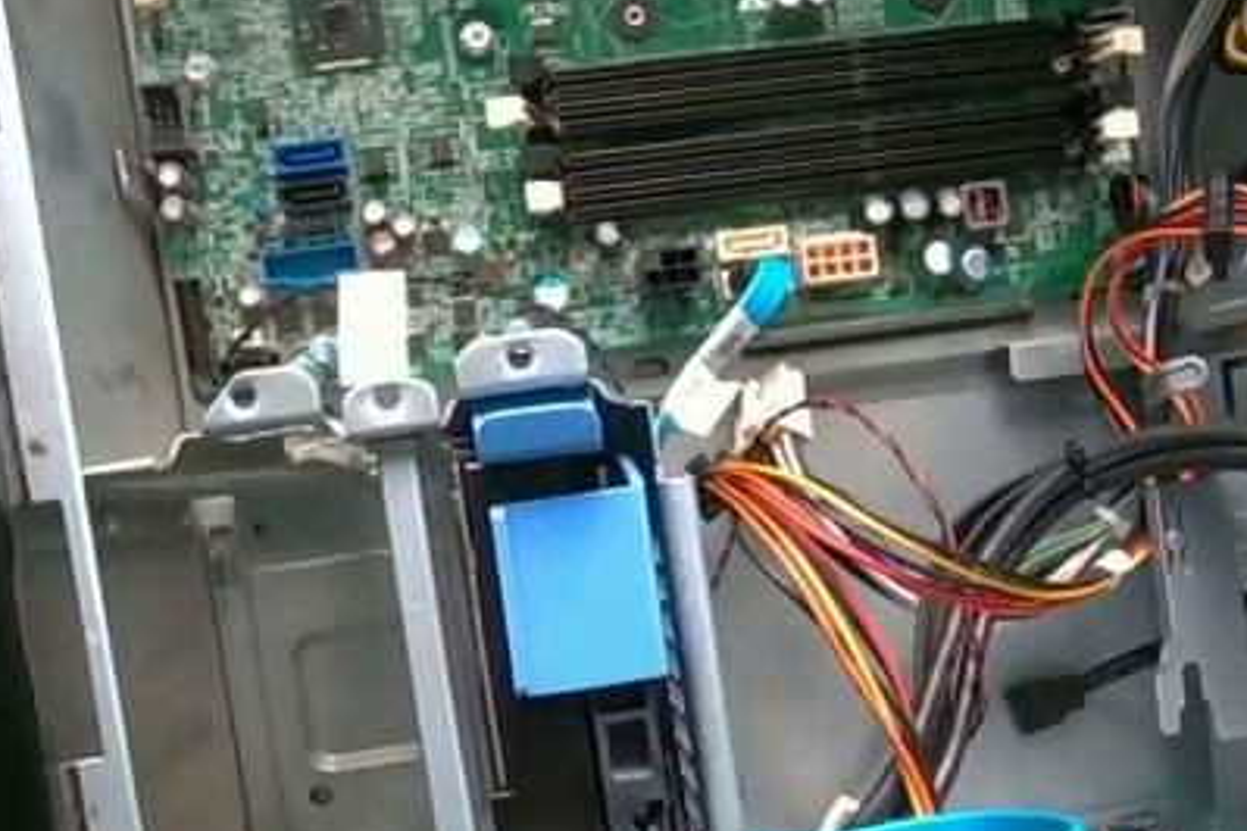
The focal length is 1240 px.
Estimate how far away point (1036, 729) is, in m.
0.332
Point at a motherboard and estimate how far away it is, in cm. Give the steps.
Location: (554, 48)
Opposite edges: (142, 79), (1095, 79)
Apparent size = 1095 − 142 = 953 px
Actual size ≈ 23.2 cm
Distance = focal length × actual size / apparent size = 1240 × 23.2 / 953 = 30.2 cm
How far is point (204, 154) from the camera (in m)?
0.293
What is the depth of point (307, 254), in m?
0.293
